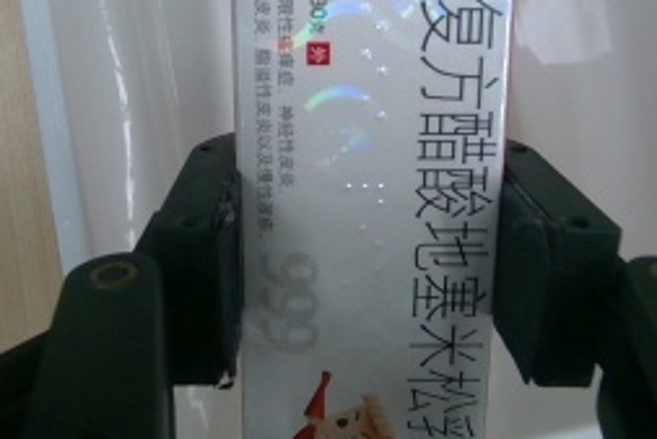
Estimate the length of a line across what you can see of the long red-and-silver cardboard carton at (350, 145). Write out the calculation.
Actual span: about 3.9 cm
Edge pixels: (237, 145), (505, 145)
Apparent span = 505 - 237 = 268 px
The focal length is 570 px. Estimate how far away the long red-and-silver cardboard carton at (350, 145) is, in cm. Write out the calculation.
Distance = focal length * actual span / apparent span = 570 * 3.9 / 268 = 8.3 cm
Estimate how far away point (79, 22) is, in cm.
26.0
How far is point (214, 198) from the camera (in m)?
0.08
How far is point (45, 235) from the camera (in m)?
0.25
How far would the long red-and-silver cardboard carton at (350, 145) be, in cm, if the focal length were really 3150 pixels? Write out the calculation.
Distance = focal length * actual span / apparent span = 3150 * 3.9 / 268 = 45.8 cm
